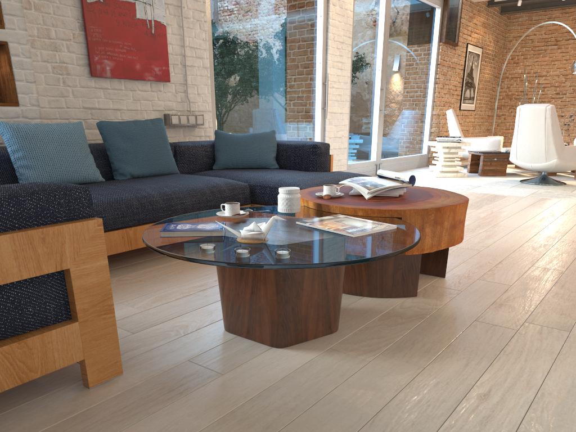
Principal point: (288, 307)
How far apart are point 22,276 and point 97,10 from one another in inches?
123

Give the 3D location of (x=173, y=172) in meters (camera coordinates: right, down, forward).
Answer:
(-0.86, -1.01, 3.69)

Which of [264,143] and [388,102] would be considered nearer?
[264,143]

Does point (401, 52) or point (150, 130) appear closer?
point (150, 130)

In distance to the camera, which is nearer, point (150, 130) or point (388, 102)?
point (150, 130)

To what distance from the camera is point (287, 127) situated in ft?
18.9

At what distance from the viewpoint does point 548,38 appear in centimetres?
1055

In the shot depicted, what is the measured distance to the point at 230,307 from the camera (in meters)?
1.94

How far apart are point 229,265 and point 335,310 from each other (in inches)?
24.3

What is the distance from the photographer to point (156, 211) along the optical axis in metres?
2.89

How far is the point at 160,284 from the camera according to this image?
2.59 metres

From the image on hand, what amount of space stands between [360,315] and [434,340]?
0.37 m

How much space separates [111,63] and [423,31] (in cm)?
615

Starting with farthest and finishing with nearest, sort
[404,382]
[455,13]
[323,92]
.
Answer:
[455,13] → [323,92] → [404,382]

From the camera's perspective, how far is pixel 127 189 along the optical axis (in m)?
2.92

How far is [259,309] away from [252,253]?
33 cm

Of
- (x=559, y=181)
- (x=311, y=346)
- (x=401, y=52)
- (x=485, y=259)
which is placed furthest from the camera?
(x=401, y=52)

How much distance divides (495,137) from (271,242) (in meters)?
8.62

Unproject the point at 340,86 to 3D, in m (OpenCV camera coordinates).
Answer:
(0.67, -2.83, 6.29)

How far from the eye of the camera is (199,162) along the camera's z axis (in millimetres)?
4086

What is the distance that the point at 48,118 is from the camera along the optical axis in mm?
3492

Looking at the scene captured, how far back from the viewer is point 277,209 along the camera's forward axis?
7.70 ft

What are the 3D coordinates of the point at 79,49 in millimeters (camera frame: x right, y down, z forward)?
(-1516, -1873, 3558)
